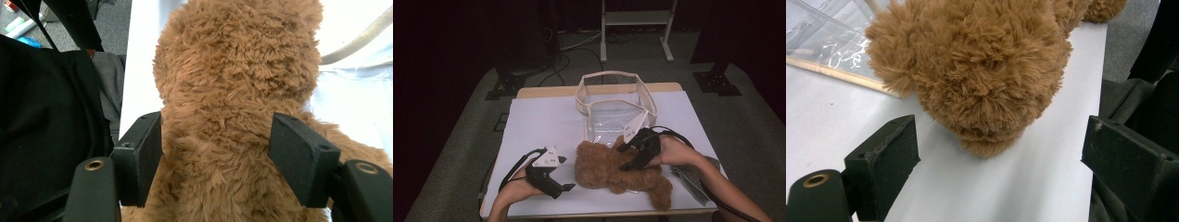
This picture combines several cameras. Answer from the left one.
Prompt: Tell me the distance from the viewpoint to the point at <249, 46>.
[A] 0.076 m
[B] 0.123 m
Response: B

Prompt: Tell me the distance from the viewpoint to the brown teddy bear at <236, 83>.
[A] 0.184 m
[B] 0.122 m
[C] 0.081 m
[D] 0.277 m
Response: B

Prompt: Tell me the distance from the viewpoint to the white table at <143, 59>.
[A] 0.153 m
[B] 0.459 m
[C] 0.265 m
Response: C

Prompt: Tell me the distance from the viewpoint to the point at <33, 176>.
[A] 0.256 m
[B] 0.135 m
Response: A

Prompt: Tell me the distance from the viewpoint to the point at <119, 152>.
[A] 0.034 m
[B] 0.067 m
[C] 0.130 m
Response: B

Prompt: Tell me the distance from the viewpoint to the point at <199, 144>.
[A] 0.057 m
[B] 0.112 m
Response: B

